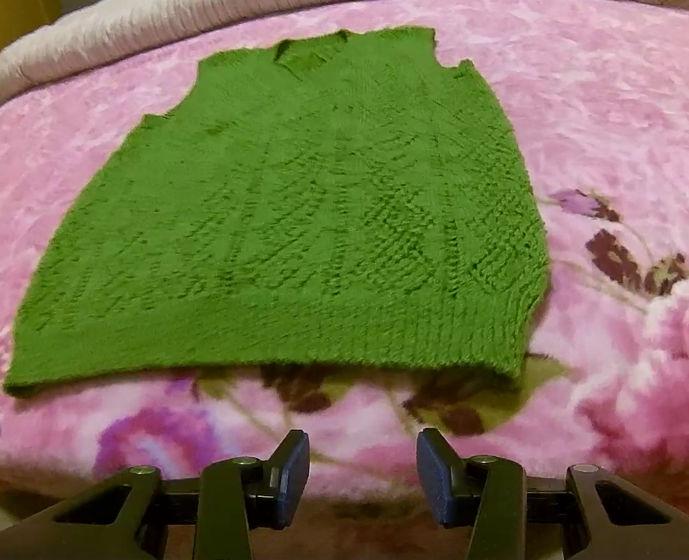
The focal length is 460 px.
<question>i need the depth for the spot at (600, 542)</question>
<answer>approx. 5.5cm</answer>
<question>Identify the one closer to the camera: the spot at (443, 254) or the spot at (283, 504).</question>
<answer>the spot at (283, 504)</answer>
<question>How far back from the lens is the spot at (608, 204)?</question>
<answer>approx. 28.3cm</answer>
